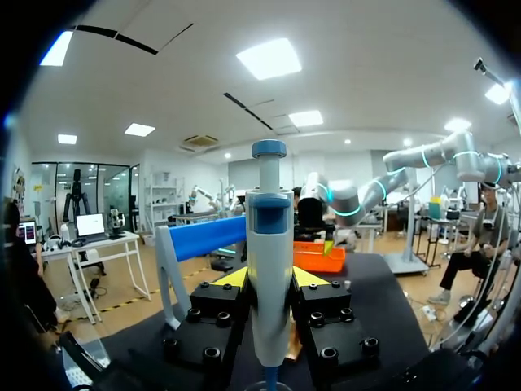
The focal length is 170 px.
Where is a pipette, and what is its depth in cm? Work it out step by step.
Position in the image: (269, 261)
Opposite edges: (247, 265), (292, 264)
Size in the image = sqrt((292 - 247)^2 + (265 - 264)^2) = 45 px
Physical size: about 2.6 cm
Distance = focal length * physical size / size in the image = 170 * 2.6 / 45 = 9.8 cm
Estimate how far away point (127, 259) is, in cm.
149.2
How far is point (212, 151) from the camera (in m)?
4.770
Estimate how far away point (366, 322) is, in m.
0.313
